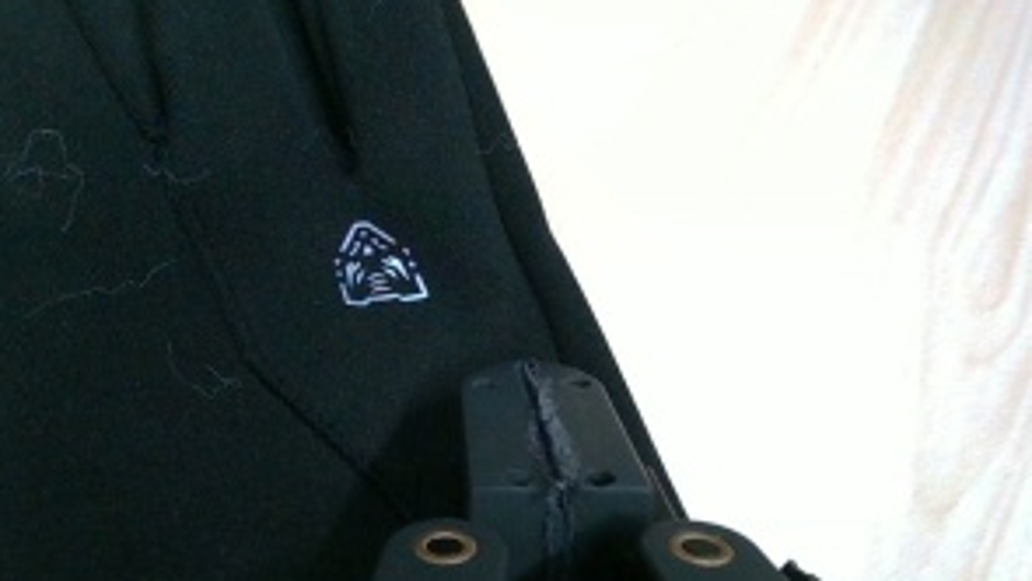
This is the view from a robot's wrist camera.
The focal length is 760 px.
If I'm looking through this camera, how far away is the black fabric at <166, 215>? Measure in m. Roughly 0.11 m from the viewpoint.
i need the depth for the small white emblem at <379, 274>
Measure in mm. The small white emblem at <379, 274> sits about 116 mm away.
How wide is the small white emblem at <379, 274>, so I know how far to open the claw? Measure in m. Approximately 0.01 m.
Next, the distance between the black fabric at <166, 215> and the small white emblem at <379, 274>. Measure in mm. Around 32 mm, point to point.
